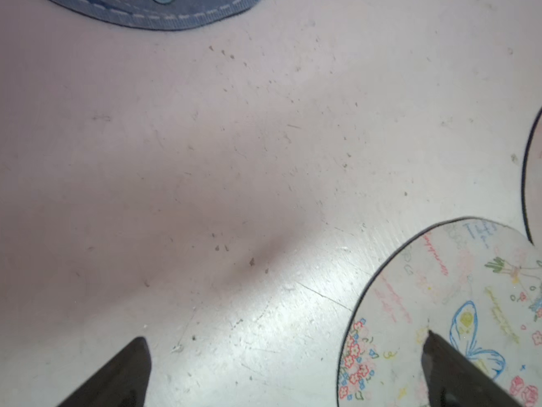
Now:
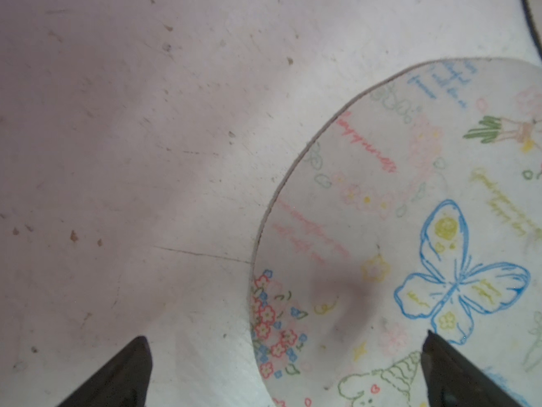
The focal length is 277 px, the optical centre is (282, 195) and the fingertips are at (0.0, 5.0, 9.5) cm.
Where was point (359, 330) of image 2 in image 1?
[406, 376]
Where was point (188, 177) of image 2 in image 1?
[333, 244]
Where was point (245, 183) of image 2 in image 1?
[363, 257]
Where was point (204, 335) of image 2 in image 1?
[309, 356]
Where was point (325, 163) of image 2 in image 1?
[412, 259]
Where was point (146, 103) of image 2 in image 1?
[324, 193]
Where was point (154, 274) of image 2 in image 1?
[291, 302]
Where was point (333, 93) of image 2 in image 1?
[423, 219]
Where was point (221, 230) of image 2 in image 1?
[341, 284]
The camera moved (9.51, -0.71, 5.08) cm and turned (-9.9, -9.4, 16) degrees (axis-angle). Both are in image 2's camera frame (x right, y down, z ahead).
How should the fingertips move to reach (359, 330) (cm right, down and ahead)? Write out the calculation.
In image 1: (406, 376)
Lens distortion: small
Corrected for the turn = (406, 376) rotated by (9.9, 9.4, -16) degrees = (492, 282)
Shift in x = 492 - 359 = 133 px
Pixels from centre = 492 - 282 = 210 px
Depth = (focal length * move right - pixels from centre * move ahead) / shift = (277 * 9.51 - 210 * 5.08) / 133 = (2634.27 - 1066.8) / 133 = 1567.47 / 133 = 11.8 cm
Right of the camera ~ 3.3 cm
Down from the camera ~ 5.3 cm
Offset = (right, down, depth) - fingertips = (3.3, 5.3, 11.8) - (0.0, 5.0, 9.5) = (3.3, 0.3, 2.3) cm
Between the fingers? no
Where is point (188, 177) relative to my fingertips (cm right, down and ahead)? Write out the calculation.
In image 1: (333, 244)
Lens distortion: small
Corrected for the turn = (333, 244) rotated by (9.9, 9.4, -16) degrees = (386, 174)
Shift in x = 386 - 188 = 198 px
Pixels from centre = 386 - 282 = 104 px
Depth = (focal length * move right - pixels from centre * move ahead) / shift = (277 * 9.51 - 104 * 5.08) / 198 = (2634.27 - 528.32) / 198 = 2105.95 / 198 = 10.6 cm
Right of the camera = (x - centre x) * depth / focal length = (188 - 282) * 10.6 / 277 = -3.6 cm
Down from the camera = (y - centre y) * depth / focal length = (177 - 195) * 10.6 / 277 = -0.7 cm
Offset = (right, down, depth) - fingertips = (-3.6, -0.7, 10.6) - (0.0, 5.0, 9.5) = (-3.6, -5.7, 1.1) cm
Between the fingers? no
